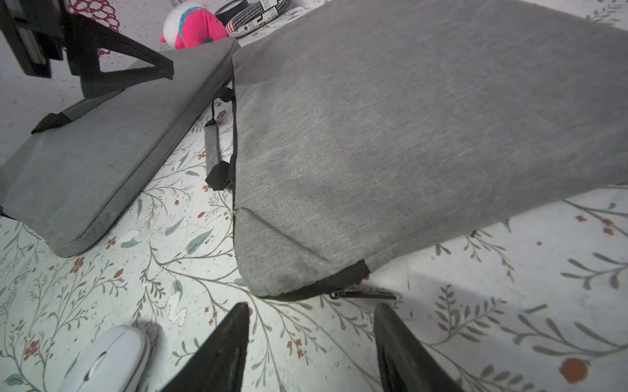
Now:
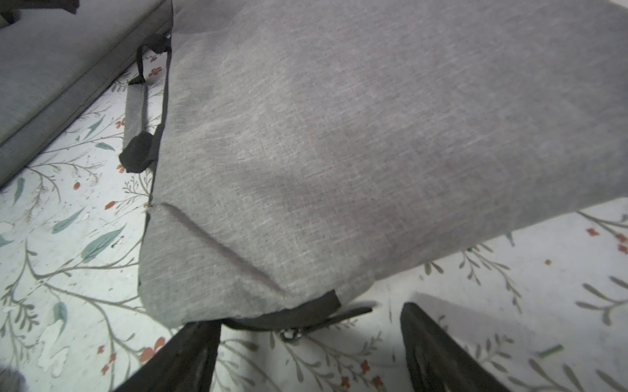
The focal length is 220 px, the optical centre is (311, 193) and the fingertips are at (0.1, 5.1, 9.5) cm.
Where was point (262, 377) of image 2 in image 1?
[316, 327]
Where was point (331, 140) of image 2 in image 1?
[358, 159]
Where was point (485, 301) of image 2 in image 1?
[484, 273]
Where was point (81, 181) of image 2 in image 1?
[179, 199]
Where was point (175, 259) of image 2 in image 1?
[258, 243]
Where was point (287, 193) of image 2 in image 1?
[328, 197]
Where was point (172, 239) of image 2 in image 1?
[254, 230]
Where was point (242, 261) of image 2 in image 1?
[300, 244]
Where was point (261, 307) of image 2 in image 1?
[315, 274]
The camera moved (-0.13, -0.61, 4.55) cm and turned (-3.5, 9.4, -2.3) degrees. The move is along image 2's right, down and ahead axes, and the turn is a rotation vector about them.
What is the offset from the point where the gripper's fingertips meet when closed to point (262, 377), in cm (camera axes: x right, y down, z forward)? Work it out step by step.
Match in image 1: (316, 327)
Lens distortion: small
With the camera's turn undone = (316, 327) rotated by (3.5, -9.4, 2.3) degrees = (275, 310)
Disparity in y = 310 - 377 = -67 px
Pixels from centre = 310 - 193 = 117 px
Depth = (focal length × move down - pixels from centre × move ahead) / disparity = (220 × (-0.61) - 117 × 4.55) / (-67) = (-134.2 - 532.35) / (-67) = -666.55 / (-67) = 9.9 cm
Right of the camera ≈ -2.2 cm
Down from the camera ≈ 7.8 cm
Offset = (right, down, depth) - fingertips = (-2.2, 7.8, 9.9) - (0.1, 5.1, 9.5) = (-2.3, 2.7, 0.4) cm
Would the fingertips close on that exact spot? no
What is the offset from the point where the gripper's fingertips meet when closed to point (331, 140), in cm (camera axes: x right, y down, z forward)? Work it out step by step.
Match in image 1: (358, 159)
Lens distortion: small
With the camera's turn undone = (358, 159) rotated by (3.5, -9.4, 2.3) degrees = (323, 147)
Disparity in x = 323 - 331 = -8 px, too small to triangulate
Depth by eye ≈ 10.7 cm
Right of the camera ≈ 1.0 cm
Down from the camera ≈ -2.4 cm
Offset = (right, down, depth) - fingertips = (1.0, -2.4, 10.7) - (0.1, 5.1, 9.5) = (0.9, -7.5, 1.2) cm
Would the fingertips close on that exact spot? no
